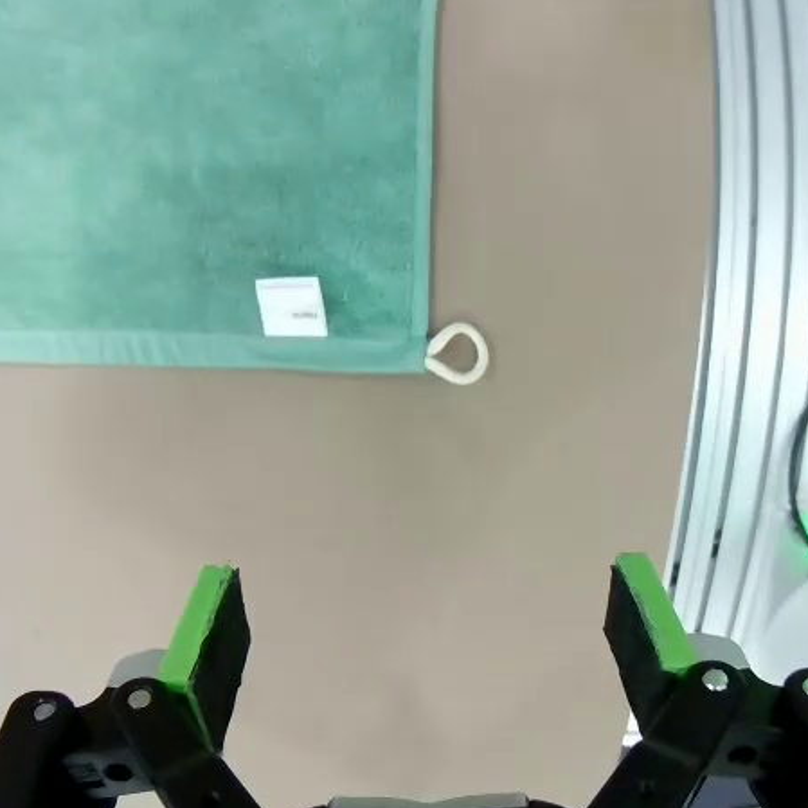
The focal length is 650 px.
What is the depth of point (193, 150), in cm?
31.0
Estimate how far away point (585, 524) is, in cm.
32.9
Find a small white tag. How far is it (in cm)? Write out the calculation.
Pixel: (290, 303)
Edges: (291, 278), (291, 335)
Apparent size = 335 − 278 = 57 px
Physical size ≈ 2.9 cm
Depth = focal length × physical size / apparent size = 650 × 2.9 / 57 = 33.1 cm
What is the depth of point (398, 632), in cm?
35.2
